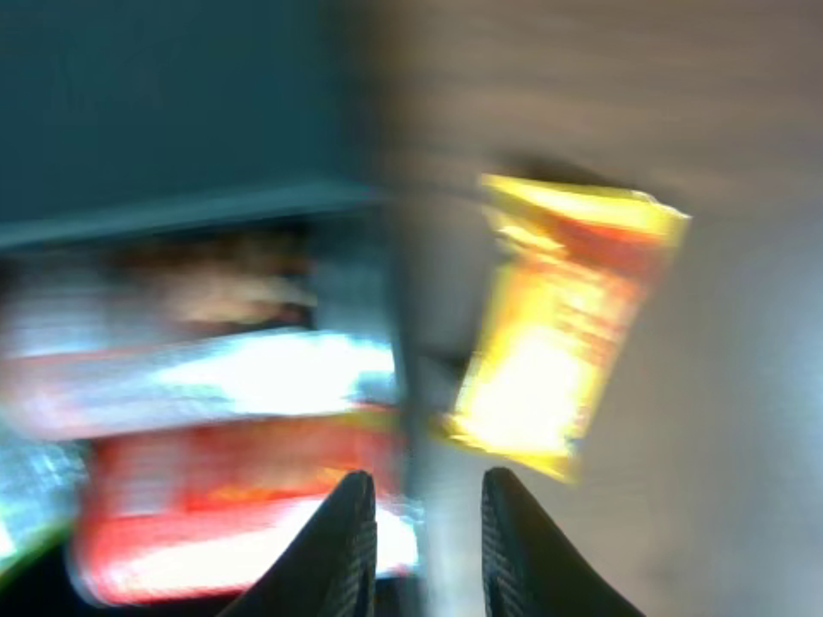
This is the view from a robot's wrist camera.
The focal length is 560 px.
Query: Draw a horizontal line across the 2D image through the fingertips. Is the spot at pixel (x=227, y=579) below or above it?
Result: Below.
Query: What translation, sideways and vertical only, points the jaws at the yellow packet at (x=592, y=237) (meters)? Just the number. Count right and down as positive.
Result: 0.062, -0.009
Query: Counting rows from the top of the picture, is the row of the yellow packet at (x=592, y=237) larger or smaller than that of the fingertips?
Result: Smaller.
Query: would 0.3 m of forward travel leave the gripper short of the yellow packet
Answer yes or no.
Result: No.
